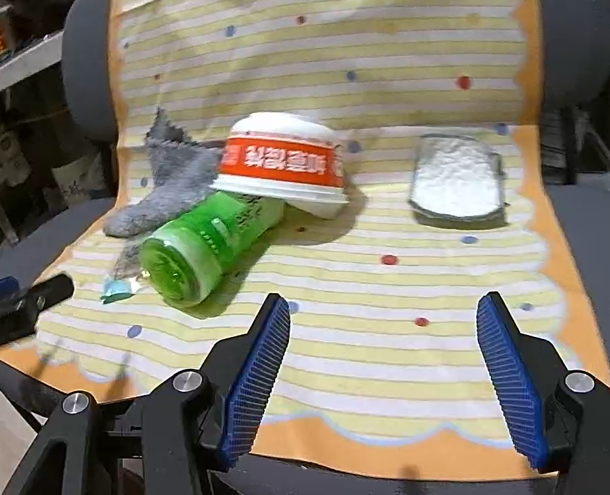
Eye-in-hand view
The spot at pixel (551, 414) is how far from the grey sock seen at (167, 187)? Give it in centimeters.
51.9
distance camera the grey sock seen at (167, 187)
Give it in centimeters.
51.4
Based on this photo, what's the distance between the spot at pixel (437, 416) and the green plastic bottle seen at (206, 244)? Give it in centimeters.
20.7
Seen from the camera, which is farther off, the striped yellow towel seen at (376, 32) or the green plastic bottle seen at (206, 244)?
striped yellow towel
